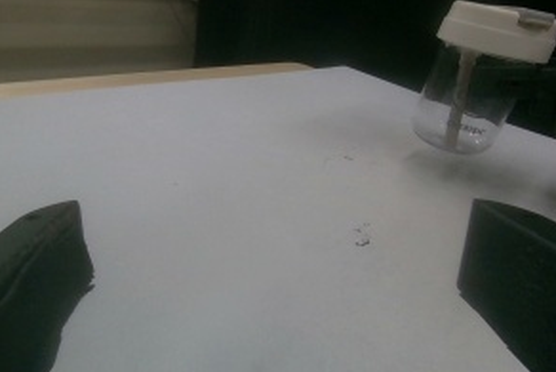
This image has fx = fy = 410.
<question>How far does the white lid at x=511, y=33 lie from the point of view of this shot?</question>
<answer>299 mm</answer>
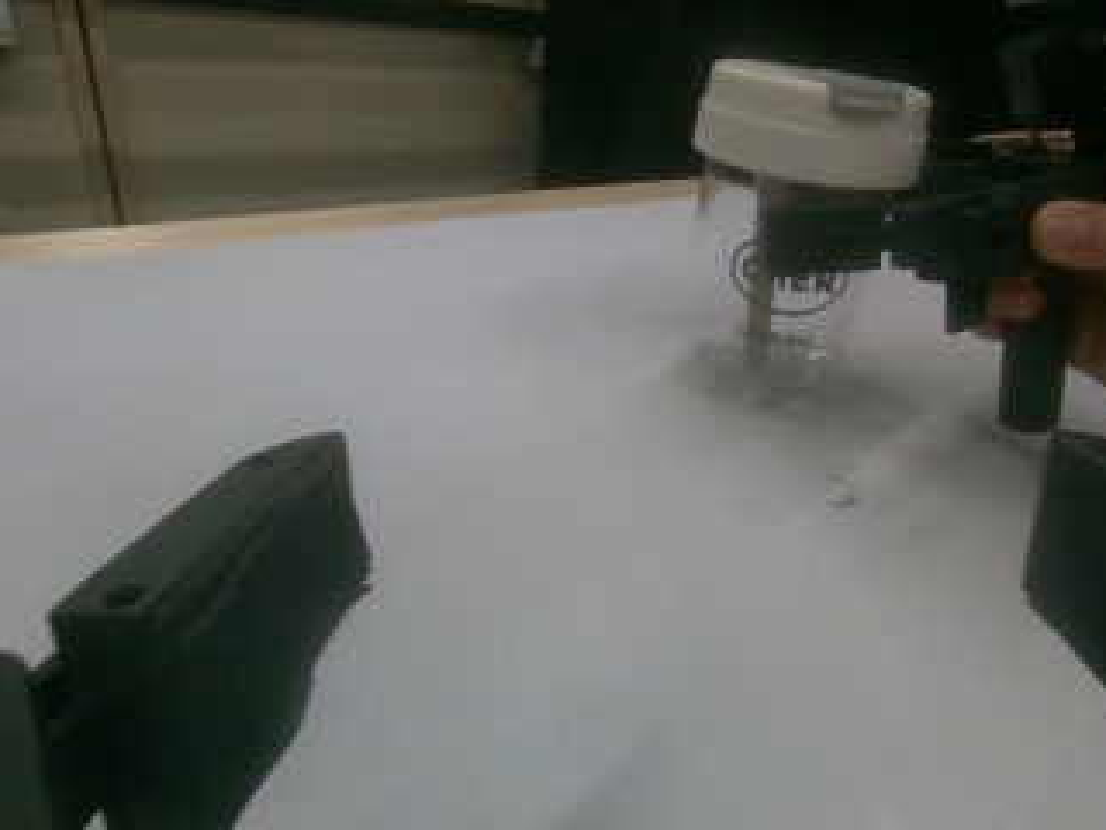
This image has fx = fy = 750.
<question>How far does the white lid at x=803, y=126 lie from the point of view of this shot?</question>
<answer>246 mm</answer>
